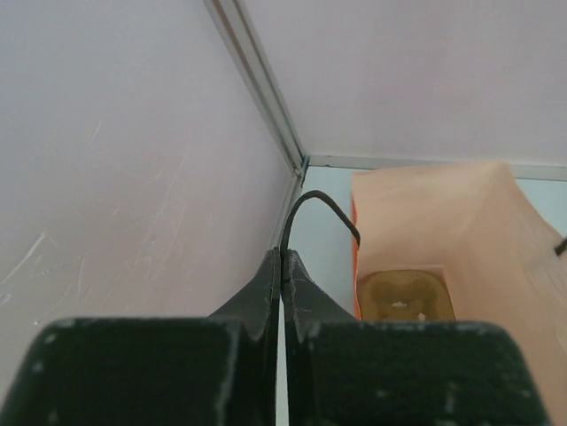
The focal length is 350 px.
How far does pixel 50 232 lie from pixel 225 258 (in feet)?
0.788

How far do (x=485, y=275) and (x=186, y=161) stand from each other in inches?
12.81

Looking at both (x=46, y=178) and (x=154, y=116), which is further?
(x=154, y=116)

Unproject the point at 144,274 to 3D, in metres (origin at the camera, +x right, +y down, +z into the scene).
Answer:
(-0.142, 0.059, 0.344)

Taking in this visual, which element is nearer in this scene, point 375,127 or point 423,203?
point 423,203

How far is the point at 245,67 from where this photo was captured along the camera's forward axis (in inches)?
17.91

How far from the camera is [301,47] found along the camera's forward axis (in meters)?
0.435

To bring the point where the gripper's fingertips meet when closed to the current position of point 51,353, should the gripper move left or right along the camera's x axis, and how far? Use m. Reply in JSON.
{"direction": "left", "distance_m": 0.020}

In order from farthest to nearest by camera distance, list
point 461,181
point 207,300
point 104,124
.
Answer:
point 207,300 → point 461,181 → point 104,124

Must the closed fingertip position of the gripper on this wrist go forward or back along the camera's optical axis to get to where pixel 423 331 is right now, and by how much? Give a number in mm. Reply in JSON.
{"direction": "back", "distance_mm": 116}

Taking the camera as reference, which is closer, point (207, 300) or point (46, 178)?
point (46, 178)

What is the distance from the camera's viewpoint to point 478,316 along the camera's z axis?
0.341 m

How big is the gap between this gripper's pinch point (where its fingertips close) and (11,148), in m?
0.206

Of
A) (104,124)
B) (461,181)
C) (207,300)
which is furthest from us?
(207,300)

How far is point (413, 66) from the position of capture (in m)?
0.413

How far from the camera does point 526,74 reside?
15.00 inches

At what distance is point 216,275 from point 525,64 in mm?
436

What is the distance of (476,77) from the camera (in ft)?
1.321

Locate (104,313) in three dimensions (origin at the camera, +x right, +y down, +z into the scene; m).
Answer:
(-0.162, 0.087, 0.305)

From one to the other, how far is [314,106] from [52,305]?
41.2cm

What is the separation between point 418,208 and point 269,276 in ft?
0.911

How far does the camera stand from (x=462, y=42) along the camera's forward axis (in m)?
0.371

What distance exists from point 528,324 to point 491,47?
284mm

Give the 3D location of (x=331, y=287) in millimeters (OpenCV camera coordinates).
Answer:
(65, 103, 498)

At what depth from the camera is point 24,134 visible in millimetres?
233

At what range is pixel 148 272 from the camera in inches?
13.69

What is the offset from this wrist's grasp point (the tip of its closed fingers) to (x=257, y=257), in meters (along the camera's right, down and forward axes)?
(-0.045, 0.049, 0.406)
